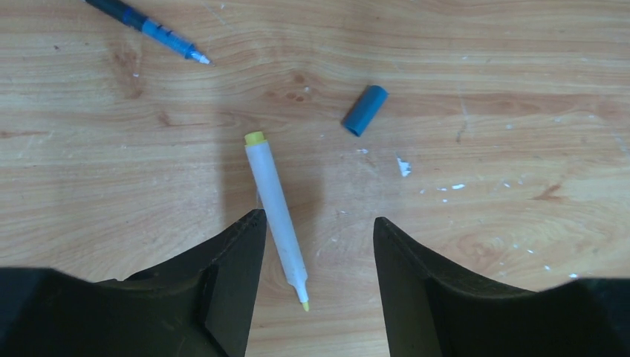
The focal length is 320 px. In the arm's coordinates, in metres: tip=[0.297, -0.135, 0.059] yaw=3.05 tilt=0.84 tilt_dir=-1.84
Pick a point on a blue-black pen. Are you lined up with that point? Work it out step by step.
Blue-black pen: at (134, 18)
Where the gripper would land if it went straight down: (305, 208)
Offset right in the image ~ -0.090 m
Offset up in the image ~ 0.099 m
Image right, in the arm's axes = (cos(yaw), sin(yaw)) = (cos(3.05), sin(3.05)) = (-0.996, 0.091)
Image up, in the arm's axes = (-sin(yaw), cos(yaw)) = (-0.091, -0.996)
Move = offset right * image right + offset up * image up = -0.090 * (-0.996, 0.091) + 0.099 * (-0.091, -0.996) = (0.081, -0.107) m
Target = tip + move = (0.297, -0.135) + (0.081, -0.107) = (0.378, -0.242) m
Distance to move = sqrt(0.081**2 + (-0.107)**2) = 0.134 m
Lined up (within 0.02 m)? 0.134 >= 0.02, so no
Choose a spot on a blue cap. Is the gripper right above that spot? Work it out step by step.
Blue cap: at (371, 102)
Where the gripper would land if it went straight down: (305, 208)
Offset right in the image ~ 0.036 m
Offset up in the image ~ 0.064 m
Image right, in the arm's axes = (cos(yaw), sin(yaw)) = (cos(3.05), sin(3.05)) = (-0.996, 0.091)
Image up, in the arm's axes = (-sin(yaw), cos(yaw)) = (-0.091, -0.996)
Move = offset right * image right + offset up * image up = 0.036 * (-0.996, 0.091) + 0.064 * (-0.091, -0.996) = (-0.042, -0.060) m
Target = tip + move = (0.297, -0.135) + (-0.042, -0.060) = (0.255, -0.195) m
Distance to move = sqrt((-0.042)**2 + (-0.060)**2) = 0.073 m
Lined up (within 0.02 m)? 0.073 >= 0.02, so no
